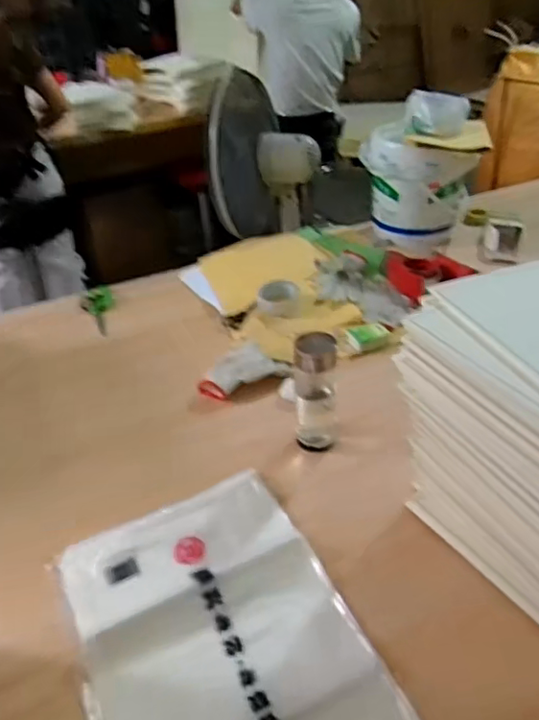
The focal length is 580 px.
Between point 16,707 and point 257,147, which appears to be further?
point 257,147

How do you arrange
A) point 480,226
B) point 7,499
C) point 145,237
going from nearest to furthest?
1. point 7,499
2. point 480,226
3. point 145,237

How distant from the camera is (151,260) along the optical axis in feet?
9.33

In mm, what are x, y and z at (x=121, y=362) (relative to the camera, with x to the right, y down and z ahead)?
(-311, 5, 1209)

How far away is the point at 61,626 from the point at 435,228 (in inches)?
45.62

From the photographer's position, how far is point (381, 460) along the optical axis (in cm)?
85.2

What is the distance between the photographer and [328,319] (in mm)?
1157

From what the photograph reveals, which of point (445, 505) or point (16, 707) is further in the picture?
point (445, 505)

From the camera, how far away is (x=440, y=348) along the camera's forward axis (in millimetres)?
649

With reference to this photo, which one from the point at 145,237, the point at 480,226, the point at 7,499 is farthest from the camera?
the point at 145,237

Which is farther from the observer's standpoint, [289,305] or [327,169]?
[327,169]

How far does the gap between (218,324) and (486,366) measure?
0.69 metres

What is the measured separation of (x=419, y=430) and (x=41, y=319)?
2.728 ft

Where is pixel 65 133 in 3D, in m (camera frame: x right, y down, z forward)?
(-0.805, -0.892, 2.276)

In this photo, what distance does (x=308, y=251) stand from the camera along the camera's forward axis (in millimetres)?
1333

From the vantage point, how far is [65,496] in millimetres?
1153

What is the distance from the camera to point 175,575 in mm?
730

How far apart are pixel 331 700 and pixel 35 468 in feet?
2.56

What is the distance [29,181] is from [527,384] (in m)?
2.01

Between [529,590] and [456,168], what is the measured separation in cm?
97.7

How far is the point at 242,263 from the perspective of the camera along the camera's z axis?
1.35 metres

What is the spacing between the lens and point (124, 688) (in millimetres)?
625

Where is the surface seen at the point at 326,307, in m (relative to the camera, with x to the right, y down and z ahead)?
(0.118, -0.109, 1.197)
